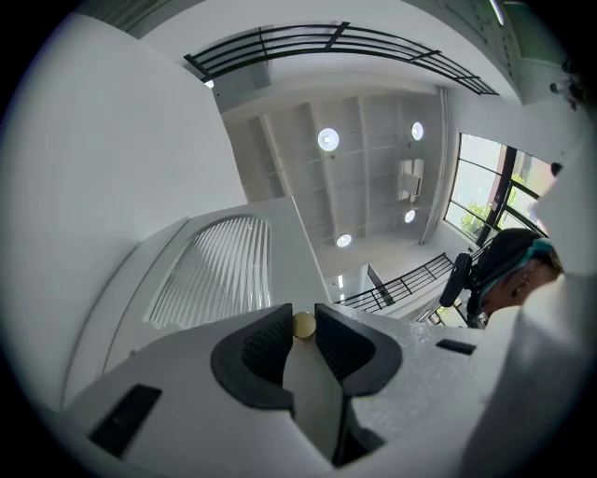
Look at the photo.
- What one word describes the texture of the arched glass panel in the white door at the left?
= Ribbed
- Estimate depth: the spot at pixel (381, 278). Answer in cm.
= 485
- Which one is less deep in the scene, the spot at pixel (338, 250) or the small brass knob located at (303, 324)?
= small brass knob located at (303, 324)
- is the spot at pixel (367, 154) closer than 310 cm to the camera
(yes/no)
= No.
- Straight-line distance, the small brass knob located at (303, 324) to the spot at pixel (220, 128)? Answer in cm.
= 203
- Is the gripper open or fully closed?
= Partly open
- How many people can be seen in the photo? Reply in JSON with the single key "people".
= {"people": 1}
